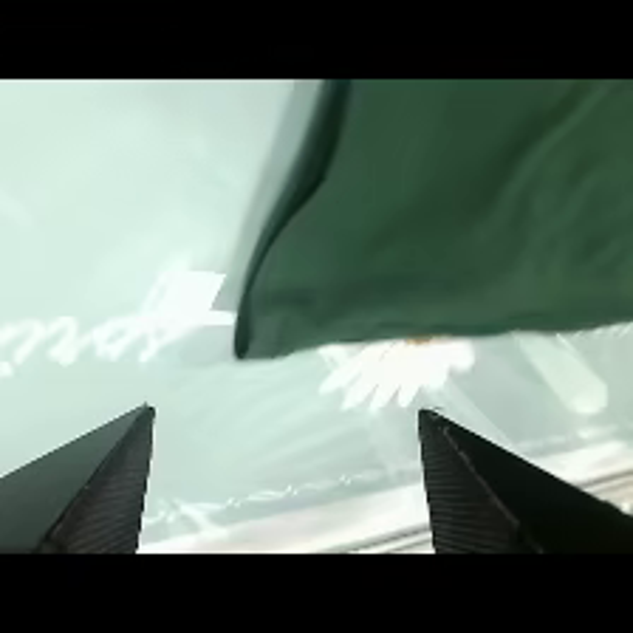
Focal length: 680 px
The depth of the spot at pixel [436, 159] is 0.260 m.
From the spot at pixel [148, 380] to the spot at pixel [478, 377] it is 0.195 m.
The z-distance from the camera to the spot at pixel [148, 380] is 0.255 m.
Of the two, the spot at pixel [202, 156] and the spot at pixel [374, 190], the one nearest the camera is the spot at pixel [202, 156].
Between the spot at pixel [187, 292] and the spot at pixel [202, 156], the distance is 0.050 m.
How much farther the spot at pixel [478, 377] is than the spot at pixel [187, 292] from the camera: 0.133 m.
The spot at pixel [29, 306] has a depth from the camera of 0.213 m.
